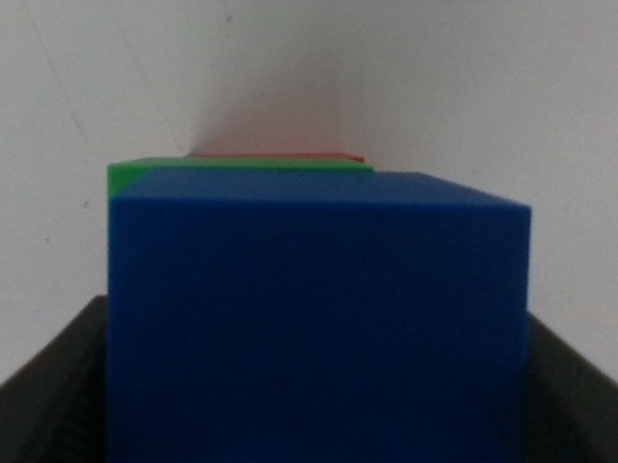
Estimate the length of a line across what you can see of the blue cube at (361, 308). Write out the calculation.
Actual span ≈ 5.4 cm
Edges: (108, 308), (526, 308)
Span in the image = 526 − 108 = 418 px
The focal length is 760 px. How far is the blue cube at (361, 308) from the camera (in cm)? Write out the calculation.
Distance from the camera = focal length × actual span / span in the image = 760 × 5.4 / 418 = 9.8 cm
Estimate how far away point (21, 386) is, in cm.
8.9
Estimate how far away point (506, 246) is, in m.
0.100
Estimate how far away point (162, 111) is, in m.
0.234
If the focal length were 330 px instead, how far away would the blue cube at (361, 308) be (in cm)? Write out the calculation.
Distance from the camera = focal length × actual span / span in the image = 330 × 5.4 / 418 = 4.3 cm
